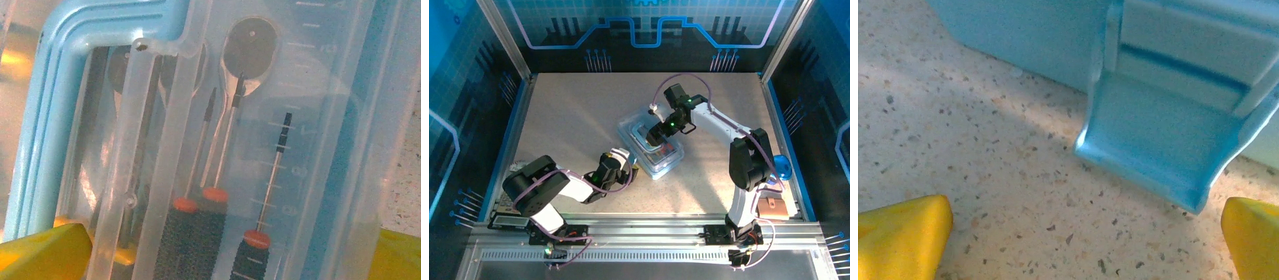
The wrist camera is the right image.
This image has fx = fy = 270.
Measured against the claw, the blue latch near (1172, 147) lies right.
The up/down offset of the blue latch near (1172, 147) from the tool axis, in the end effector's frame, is 2.2 cm up.
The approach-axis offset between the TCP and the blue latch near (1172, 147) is 0.7 cm.
